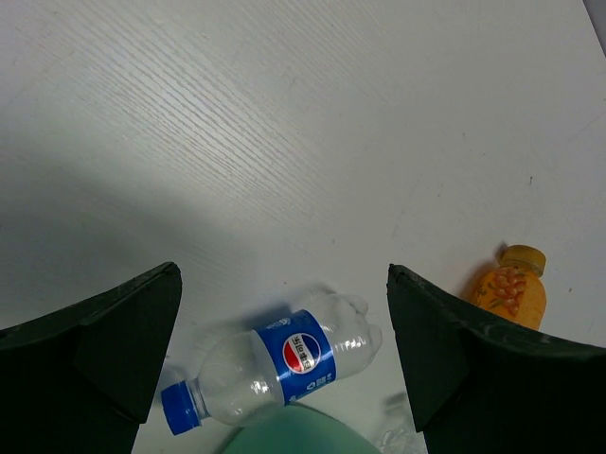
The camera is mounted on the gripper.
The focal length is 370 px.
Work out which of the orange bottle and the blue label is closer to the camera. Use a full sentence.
Between the orange bottle and the blue label, the lens is nearest to the blue label.
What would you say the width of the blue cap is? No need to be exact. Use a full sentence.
Measured across, the blue cap comes to 2 centimeters.
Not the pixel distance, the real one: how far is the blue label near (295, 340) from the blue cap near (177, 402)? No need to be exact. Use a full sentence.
Measured point to point, the blue label near (295, 340) and the blue cap near (177, 402) are 9 centimeters apart.
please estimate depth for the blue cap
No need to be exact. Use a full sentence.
The distance between the lens and the blue cap is 24 centimeters.
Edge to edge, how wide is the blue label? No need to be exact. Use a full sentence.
To fit around the blue label, the fingers should spread 4 centimeters.
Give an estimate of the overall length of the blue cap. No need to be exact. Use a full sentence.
From one end to the other, the blue cap is roughly 3 centimeters.
